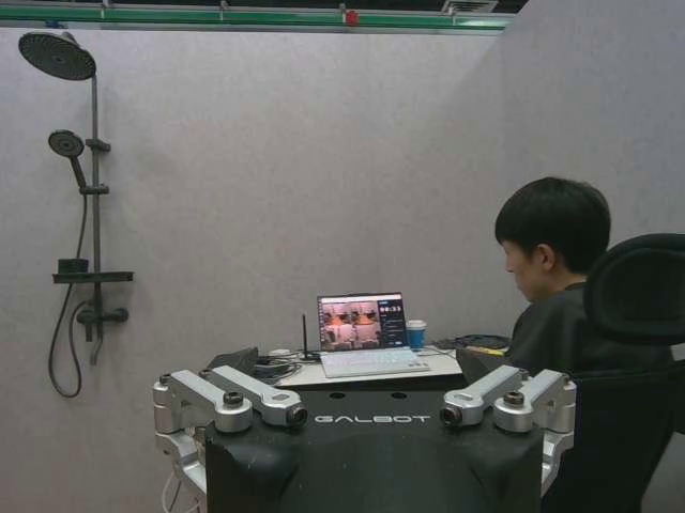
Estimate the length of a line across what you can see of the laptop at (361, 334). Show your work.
True span: about 33.9 cm
Opposite edges: (320, 337), (406, 331)
Span in the image = sqrt((406 - 320)^2 + (337 - 331)^2) = 86 px
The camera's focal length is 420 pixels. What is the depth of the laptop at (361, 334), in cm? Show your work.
Depth = focal length * true span / span in the image = 420 * 33.9 / 86 = 165.6 cm
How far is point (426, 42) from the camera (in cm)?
194.8
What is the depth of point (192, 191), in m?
1.818
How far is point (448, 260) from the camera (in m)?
1.919
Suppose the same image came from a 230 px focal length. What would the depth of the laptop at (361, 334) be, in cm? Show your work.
Depth = focal length * true span / span in the image = 230 * 33.9 / 86 = 90.7 cm
